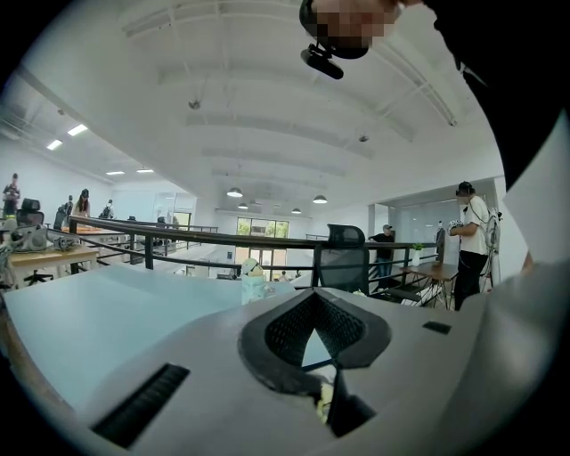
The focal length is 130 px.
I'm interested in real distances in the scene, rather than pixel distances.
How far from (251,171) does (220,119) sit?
243.6 centimetres

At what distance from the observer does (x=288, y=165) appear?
14.680ft

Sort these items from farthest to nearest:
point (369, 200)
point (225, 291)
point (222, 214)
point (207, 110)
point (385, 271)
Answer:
1. point (222, 214)
2. point (369, 200)
3. point (385, 271)
4. point (207, 110)
5. point (225, 291)

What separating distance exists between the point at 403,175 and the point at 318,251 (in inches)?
157.33

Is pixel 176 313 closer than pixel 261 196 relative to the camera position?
Yes

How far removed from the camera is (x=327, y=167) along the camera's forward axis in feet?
15.109

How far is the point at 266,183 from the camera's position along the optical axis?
5.694m

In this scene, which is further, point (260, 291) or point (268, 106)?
point (268, 106)

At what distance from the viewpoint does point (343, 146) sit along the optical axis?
11.185 feet

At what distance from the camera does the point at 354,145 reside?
3330 millimetres

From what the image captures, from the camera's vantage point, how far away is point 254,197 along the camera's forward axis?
6.379 m

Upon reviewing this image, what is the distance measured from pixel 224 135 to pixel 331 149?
318.5cm

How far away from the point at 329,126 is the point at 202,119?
319.4 centimetres

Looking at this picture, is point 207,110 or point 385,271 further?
point 385,271

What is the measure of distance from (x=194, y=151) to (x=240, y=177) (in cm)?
202.6

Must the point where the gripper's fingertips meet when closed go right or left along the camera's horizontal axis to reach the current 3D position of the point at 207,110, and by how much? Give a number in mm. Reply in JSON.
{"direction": "left", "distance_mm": 1707}

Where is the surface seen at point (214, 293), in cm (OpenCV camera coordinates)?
(-32.1, 33.6, 55.5)

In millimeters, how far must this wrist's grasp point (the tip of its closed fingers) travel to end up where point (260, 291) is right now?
344

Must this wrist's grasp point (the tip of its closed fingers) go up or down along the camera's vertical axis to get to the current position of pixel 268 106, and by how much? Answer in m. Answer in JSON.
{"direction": "up", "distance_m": 2.635}

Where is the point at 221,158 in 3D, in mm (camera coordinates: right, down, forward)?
(-2085, -2256, 4133)

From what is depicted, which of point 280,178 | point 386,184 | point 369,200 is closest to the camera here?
point 386,184

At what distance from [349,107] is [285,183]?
3.795 meters

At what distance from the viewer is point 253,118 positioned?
2776mm

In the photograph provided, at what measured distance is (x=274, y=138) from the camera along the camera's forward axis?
3.444m

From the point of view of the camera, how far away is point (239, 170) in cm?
490.4

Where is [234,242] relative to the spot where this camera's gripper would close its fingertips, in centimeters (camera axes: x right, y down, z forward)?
(-35.1, 9.0, 83.1)

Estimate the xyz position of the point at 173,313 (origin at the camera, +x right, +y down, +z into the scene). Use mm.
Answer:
(-378, 315, 336)
